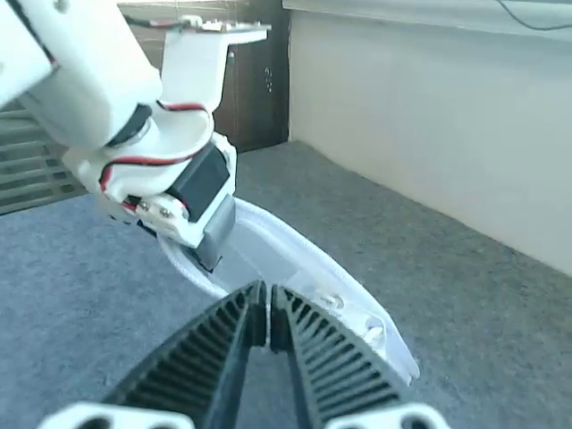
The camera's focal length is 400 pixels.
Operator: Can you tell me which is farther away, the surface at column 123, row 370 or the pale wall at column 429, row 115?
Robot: the pale wall at column 429, row 115
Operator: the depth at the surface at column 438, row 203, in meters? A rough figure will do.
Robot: around 0.57 m
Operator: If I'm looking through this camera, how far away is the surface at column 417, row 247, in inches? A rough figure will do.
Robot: around 19 in
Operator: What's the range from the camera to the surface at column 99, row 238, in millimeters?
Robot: around 498 mm
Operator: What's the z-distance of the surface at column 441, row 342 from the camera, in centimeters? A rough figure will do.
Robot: around 37 cm
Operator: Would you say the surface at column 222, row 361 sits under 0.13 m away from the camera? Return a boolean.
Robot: true
